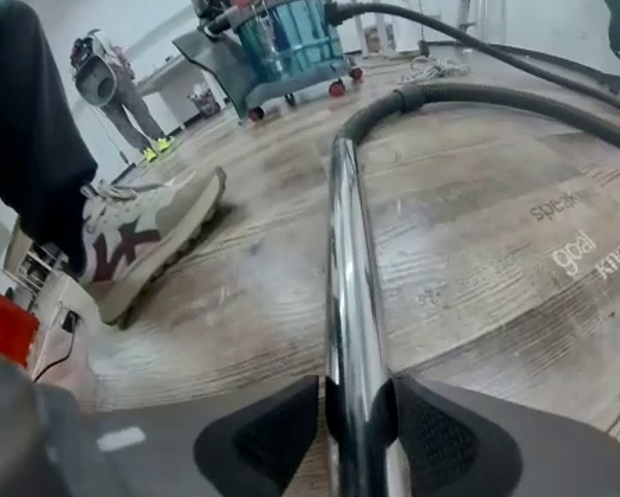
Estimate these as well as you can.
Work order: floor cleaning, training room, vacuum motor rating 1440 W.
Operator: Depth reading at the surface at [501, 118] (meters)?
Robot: 0.24 metres
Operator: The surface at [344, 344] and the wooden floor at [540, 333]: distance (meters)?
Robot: 0.12 metres
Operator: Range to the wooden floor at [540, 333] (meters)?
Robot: 0.07 metres
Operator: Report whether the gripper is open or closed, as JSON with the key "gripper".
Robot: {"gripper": "closed"}
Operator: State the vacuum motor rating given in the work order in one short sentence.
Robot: The vacuum motor rating is 1440 W.
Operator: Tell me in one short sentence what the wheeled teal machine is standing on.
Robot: The teal machine is standing on the wood-look floor.
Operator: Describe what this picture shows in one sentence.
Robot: A gripper holds a shiny metal tube attached to a dark flexible hose above a wood-look floor, with a person's sneaker on the left and a wheeled teal machine and another person in the background.
